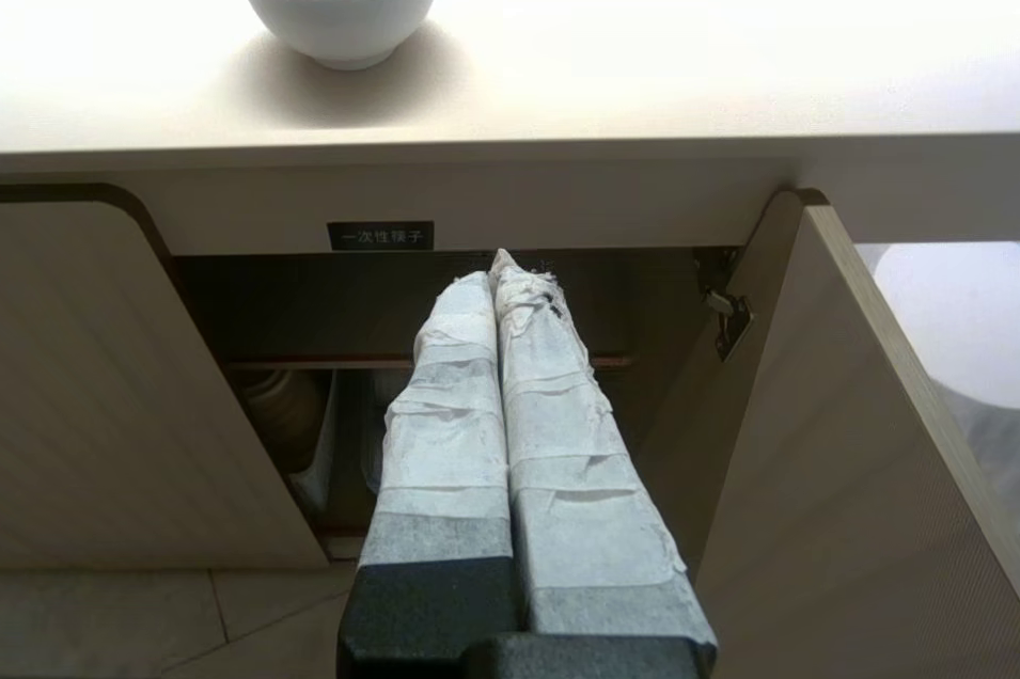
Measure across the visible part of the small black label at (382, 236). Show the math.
True size: about 6.3 cm
Opposite edges: (329, 236), (434, 236)
Apparent size = 434 - 329 = 105 px
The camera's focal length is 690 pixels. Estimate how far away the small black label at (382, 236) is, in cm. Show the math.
Distance = focal length * true size / apparent size = 690 * 6.3 / 105 = 41.4 cm
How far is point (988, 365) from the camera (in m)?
0.794
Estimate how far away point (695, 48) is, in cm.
38.3
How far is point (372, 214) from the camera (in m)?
0.394
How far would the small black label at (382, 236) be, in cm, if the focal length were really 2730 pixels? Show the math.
Distance = focal length * true size / apparent size = 2730 * 6.3 / 105 = 163.8 cm
